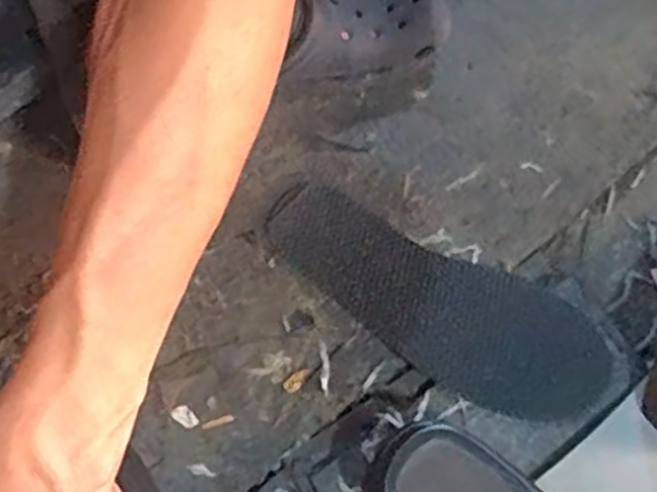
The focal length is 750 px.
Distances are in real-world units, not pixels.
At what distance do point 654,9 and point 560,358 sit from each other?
1.013 ft

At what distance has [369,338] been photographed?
52.4 cm

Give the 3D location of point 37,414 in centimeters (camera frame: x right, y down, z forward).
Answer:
(-11.4, 6.6, 29.2)

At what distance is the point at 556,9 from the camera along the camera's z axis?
0.611 meters

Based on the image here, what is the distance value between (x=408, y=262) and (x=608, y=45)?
249mm

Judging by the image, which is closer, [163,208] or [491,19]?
[163,208]

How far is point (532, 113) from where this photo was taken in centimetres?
58.6

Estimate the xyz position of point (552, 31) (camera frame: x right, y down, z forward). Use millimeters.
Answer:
(179, -172, 603)

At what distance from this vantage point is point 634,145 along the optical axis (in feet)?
1.908

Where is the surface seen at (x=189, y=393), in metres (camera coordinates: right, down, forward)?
(-0.096, 0.102, 0.515)

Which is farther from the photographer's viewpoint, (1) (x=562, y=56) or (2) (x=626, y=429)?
(1) (x=562, y=56)

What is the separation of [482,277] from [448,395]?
89 mm

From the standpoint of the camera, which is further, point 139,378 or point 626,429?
point 626,429

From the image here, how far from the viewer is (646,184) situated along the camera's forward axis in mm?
589

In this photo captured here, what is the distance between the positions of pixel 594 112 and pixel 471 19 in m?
0.121

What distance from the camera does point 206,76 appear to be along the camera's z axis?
292 mm

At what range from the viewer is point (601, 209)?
0.573 metres

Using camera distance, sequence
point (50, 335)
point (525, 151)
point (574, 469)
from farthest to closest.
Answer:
point (525, 151), point (574, 469), point (50, 335)

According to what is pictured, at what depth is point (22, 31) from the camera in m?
0.452

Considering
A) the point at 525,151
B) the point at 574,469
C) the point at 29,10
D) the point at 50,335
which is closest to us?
the point at 50,335

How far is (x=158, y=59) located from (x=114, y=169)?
0.046 m

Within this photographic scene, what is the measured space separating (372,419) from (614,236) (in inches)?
9.35

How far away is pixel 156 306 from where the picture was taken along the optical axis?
1.024 ft
